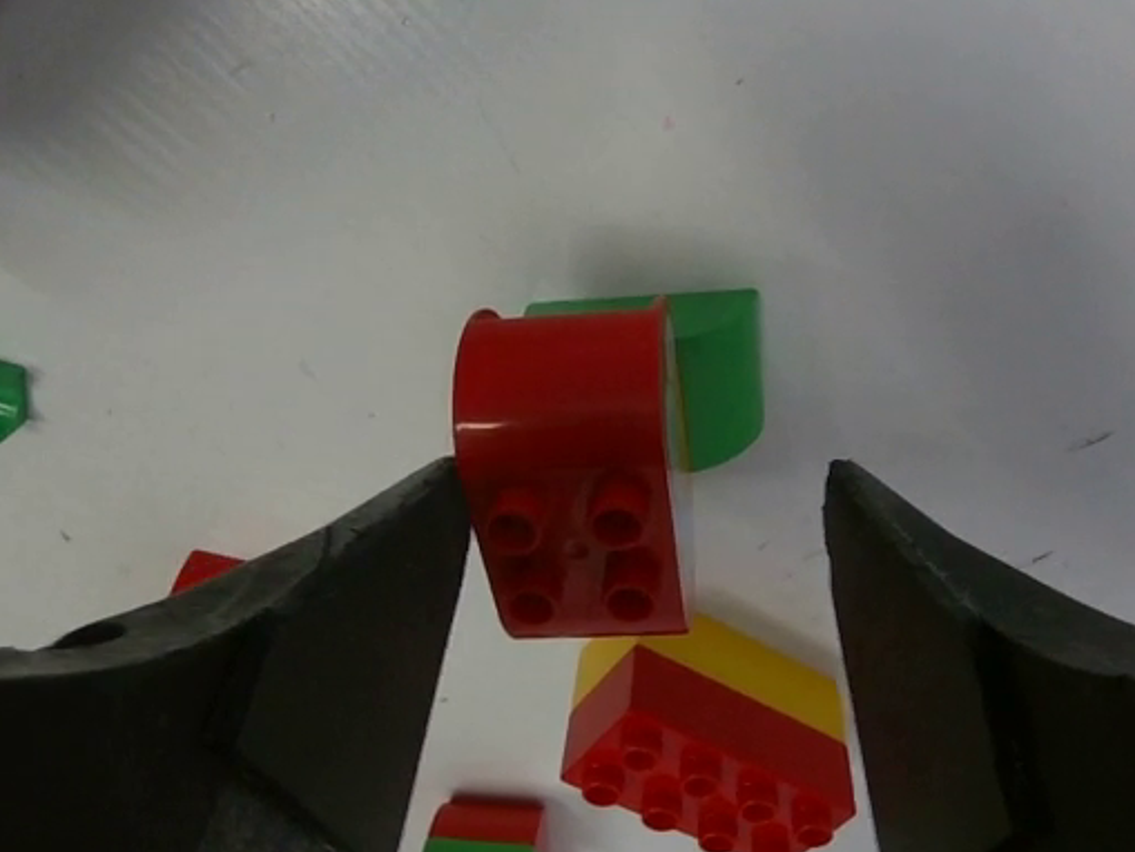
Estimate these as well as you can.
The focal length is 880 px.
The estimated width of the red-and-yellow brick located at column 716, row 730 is 4.8 cm.
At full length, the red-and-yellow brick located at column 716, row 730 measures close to 7.3 cm.
